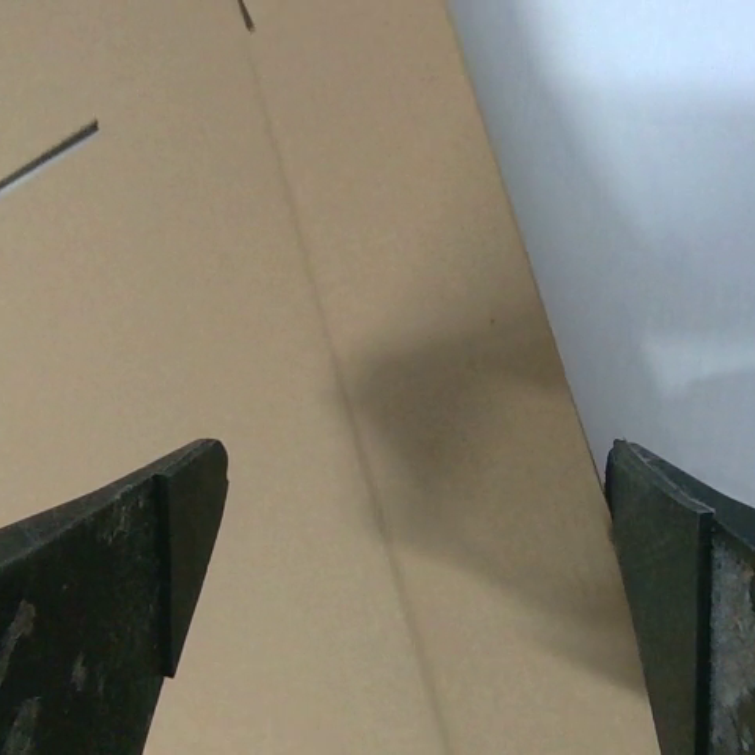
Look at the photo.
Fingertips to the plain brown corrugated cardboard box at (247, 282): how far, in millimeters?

83 mm

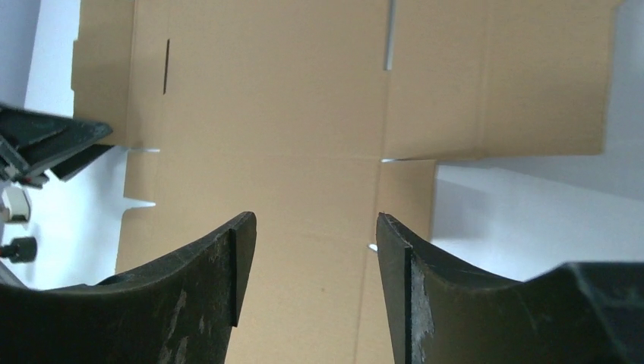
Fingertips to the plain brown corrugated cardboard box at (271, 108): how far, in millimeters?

154 mm

